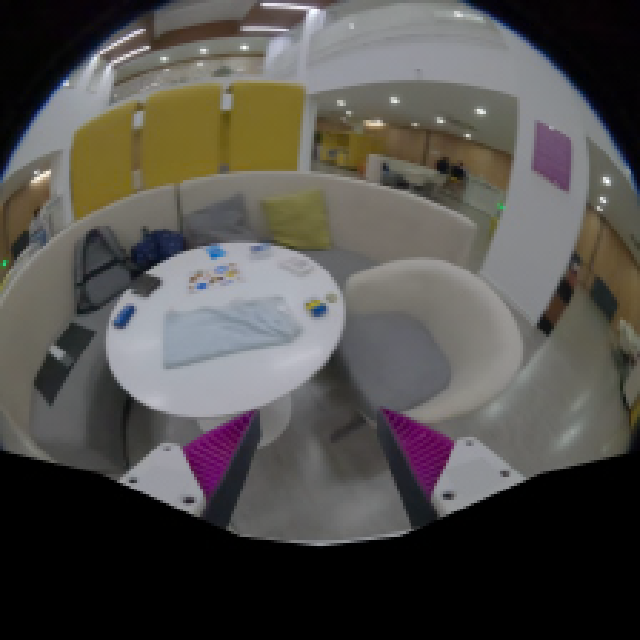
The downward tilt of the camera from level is 42 degrees.
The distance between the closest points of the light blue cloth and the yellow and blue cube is 0.053m.
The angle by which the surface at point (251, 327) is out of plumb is 84 degrees.
